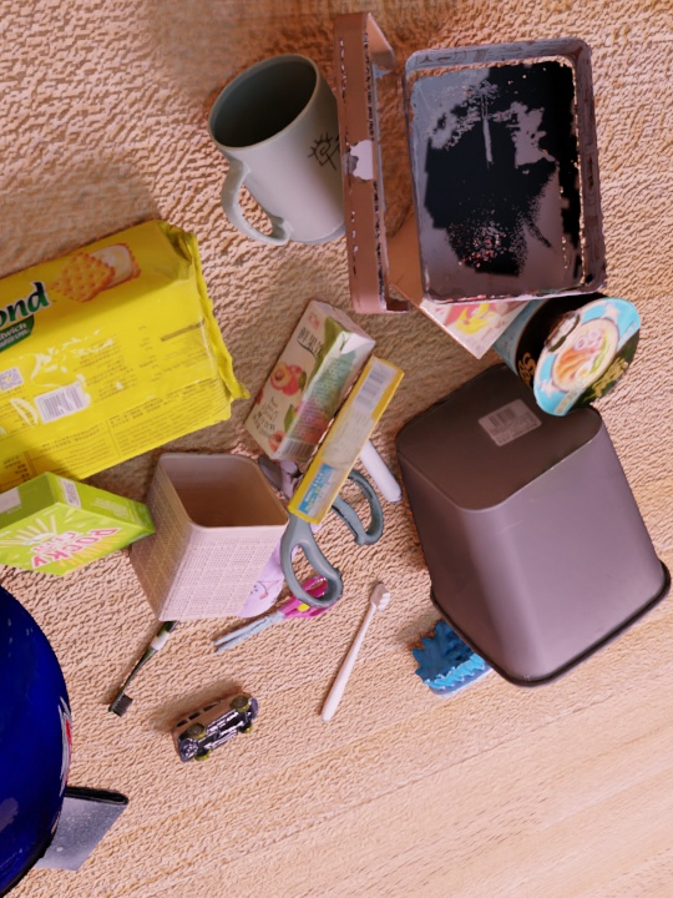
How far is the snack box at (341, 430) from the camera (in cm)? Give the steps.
Opposite edges: (389, 362), (300, 518)
Real size parallel to the image plane ≈ 14.6 cm
Apparent size = √((389 − 300)² + (518 − 362)²) = 180 px
Focal length ≈ 1140 px
Distance from the camera = focal length × real size / apparent size = 1140 × 14.6 / 180 = 92.5 cm
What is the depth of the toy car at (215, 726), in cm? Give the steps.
Opposite edges: (176, 749), (257, 699)
Real size parallel to the image plane ≈ 9.2 cm
Apparent size = √((257 − 176)² + (749 − 699)²) = 95 px
Distance from the camera = focal length × real size / apparent size = 1140 × 9.2 / 95 = 110.4 cm
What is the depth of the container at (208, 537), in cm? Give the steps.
Opposite edges: (210, 454), (210, 619)
Real size parallel to the image plane ≈ 13.3 cm
Apparent size = 619 − 454 = 165 px
Distance from the camera = focal length × real size / apparent size = 1140 × 13.3 / 165 = 91.9 cm
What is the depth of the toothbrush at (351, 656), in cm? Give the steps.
Opposite edges: (385, 584), (326, 721)
Real size parallel to the image plane ≈ 15.4 cm
Apparent size = √((385 − 326)² + (721 − 584)²) = 149 px
Distance from the camera = focal length × real size / apparent size = 1140 × 15.4 / 149 = 117.8 cm
